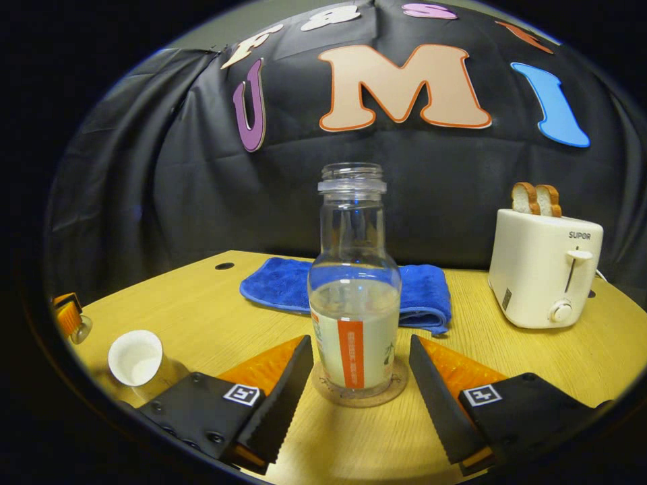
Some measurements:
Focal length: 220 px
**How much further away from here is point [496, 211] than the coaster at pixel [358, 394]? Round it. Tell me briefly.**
Roughly 0.18 metres farther from the camera.

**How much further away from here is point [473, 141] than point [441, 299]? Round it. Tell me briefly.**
Roughly 0.06 metres farther from the camera.

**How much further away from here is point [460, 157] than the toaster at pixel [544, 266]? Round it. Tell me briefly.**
Roughly 0.18 metres farther from the camera.

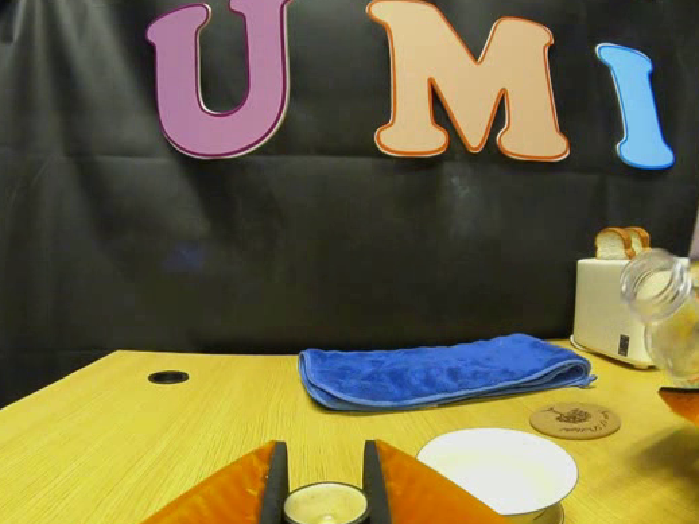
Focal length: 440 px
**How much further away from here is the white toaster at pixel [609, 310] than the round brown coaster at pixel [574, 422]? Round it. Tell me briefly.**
Roughly 0.21 metres farther from the camera.

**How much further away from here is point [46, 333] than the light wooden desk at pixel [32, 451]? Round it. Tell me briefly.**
Roughly 0.30 metres farther from the camera.

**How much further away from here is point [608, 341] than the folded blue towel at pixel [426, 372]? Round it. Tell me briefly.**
Roughly 0.08 metres farther from the camera.

